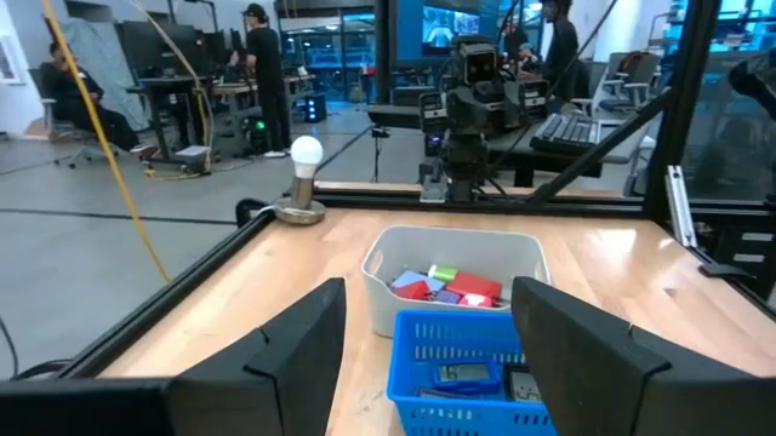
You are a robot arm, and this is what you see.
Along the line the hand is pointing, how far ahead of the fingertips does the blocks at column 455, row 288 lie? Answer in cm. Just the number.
32.2

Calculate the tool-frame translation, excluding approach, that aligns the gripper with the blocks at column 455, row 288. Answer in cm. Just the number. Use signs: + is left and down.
[-6.6, 18.2]

